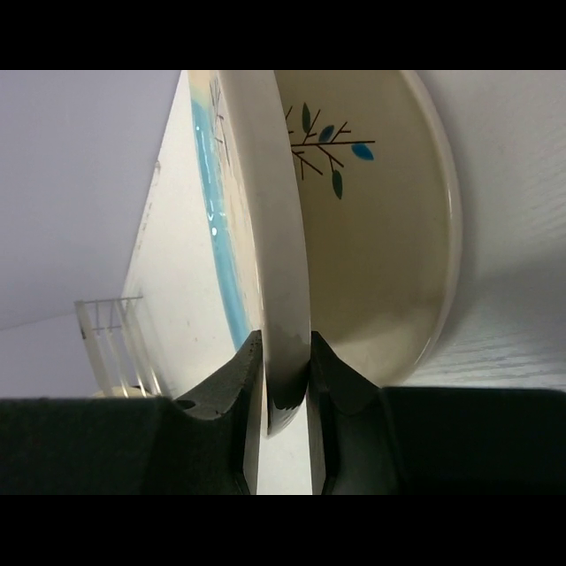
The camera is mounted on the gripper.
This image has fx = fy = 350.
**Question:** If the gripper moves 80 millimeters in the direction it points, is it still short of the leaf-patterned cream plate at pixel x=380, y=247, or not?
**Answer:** Nope.

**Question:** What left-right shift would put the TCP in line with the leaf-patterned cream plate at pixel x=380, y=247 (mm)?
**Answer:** 44 millimeters to the right.

